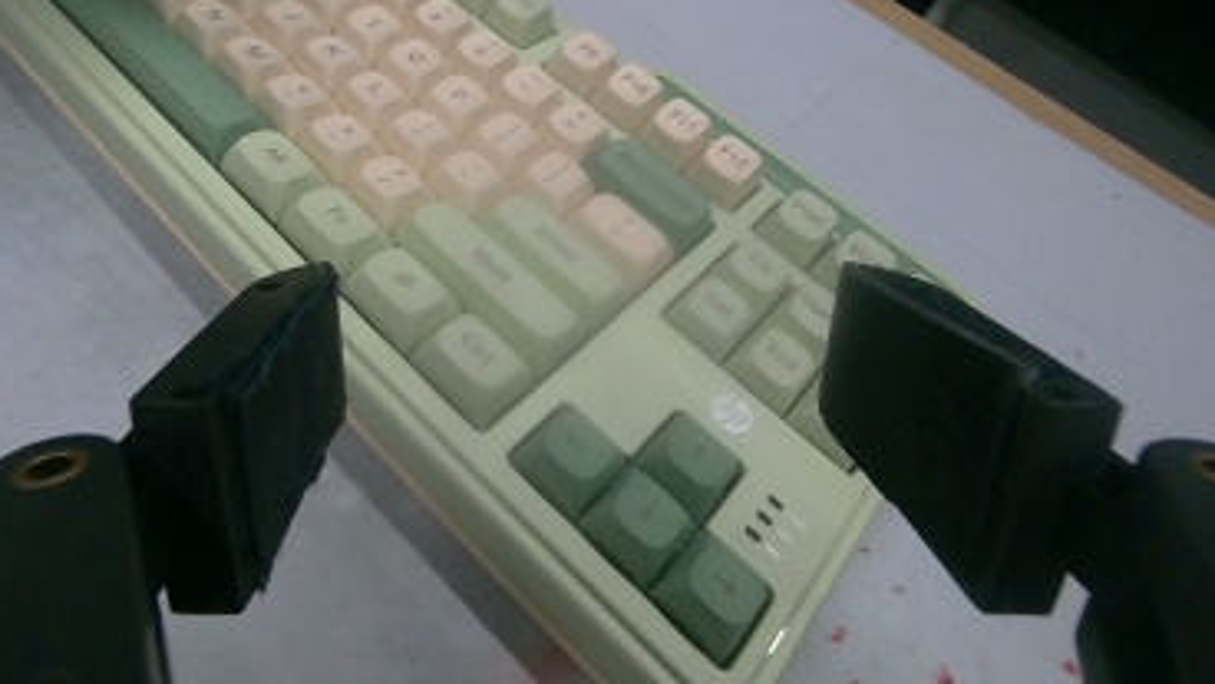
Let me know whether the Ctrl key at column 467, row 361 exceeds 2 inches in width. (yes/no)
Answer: No.
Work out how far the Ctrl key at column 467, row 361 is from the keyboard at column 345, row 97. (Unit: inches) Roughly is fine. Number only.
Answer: 3
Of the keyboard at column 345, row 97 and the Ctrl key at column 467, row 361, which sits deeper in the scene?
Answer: keyboard
